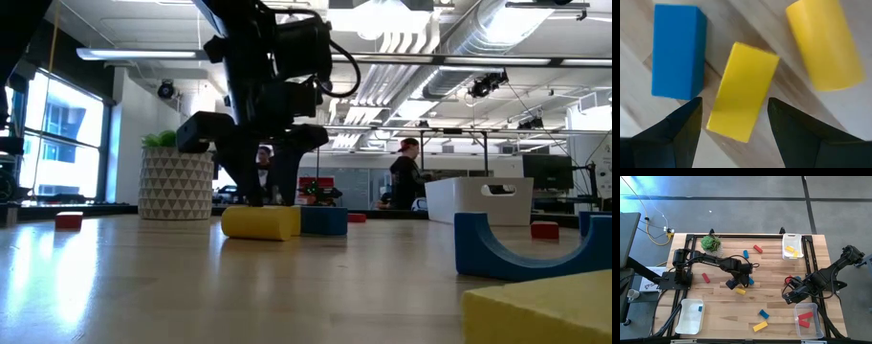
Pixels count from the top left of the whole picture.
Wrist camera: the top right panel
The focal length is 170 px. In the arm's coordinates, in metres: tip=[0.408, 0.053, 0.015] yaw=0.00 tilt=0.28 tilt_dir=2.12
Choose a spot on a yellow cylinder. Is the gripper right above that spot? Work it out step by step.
Yellow cylinder: pixel (824, 38)
Where the gripper would land: (738, 106)
Gap right in the picture ≈ 0.050 m
Gap up in the picture ≈ 0.042 m
Picture right, in the arm's axes = (cos(yaw), sin(yaw)) = (cos(0.00), sin(0.00)) = (1.000, 0.000)
Picture up, in the arm's axes = (-sin(yaw), cos(yaw)) = (0.000, 1.000)
Move = gap right × picture right + gap up × picture up = 0.050 × (1.000, 0.000) + 0.042 × (0.000, 1.000) = (0.050, 0.042) m
Goal = tip + move = (0.408, 0.053) + (0.050, 0.042) = (0.458, 0.095) m
Distance to move = √(0.050² + 0.042²) = 0.065 m
Lined up (within 0.02 m)? 0.065 ≥ 0.02, so no
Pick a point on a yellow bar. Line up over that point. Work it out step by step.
Yellow bar: pixel (741, 90)
Where the gripper would land: (738, 106)
Gap right in the picture ≈ 0.002 m
Gap up in the picture ≈ 0.011 m
Picture right, in the arm's axes = (cos(yaw), sin(yaw)) = (cos(0.00), sin(0.00)) = (1.000, 0.000)
Picture up, in the arm's axes = (-sin(yaw), cos(yaw)) = (0.000, 1.000)
Move = gap right × picture right + gap up × picture up = 0.002 × (1.000, 0.000) + 0.011 × (0.000, 1.000) = (0.002, 0.011) m
Goal = tip + move = (0.408, 0.053) + (0.002, 0.011) = (0.410, 0.064) m
Distance to move = √(0.002² + 0.011²) = 0.011 m
Lined up already (within 0.02 m)? 0.011 < 0.02, so yes
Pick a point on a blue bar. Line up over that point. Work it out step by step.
Blue bar: pixel (677, 58)
Where the gripper would land: (738, 106)
Gap right in the picture ≈ -0.039 m
Gap up in the picture ≈ 0.031 m
Picture right, in the arm's axes = (cos(yaw), sin(yaw)) = (cos(0.00), sin(0.00)) = (1.000, 0.000)
Picture up, in the arm's axes = (-sin(yaw), cos(yaw)) = (0.000, 1.000)
Move = gap right × picture right + gap up × picture up = -0.039 × (1.000, 0.000) + 0.031 × (0.000, 1.000) = (-0.039, 0.031) m
Goal = tip + move = (0.408, 0.053) + (-0.039, 0.031) = (0.369, 0.084) m
Distance to move = √((-0.039)² + 0.031²) = 0.050 m
Lined up already (within 0.02 m)? 0.050 ≥ 0.02, so no
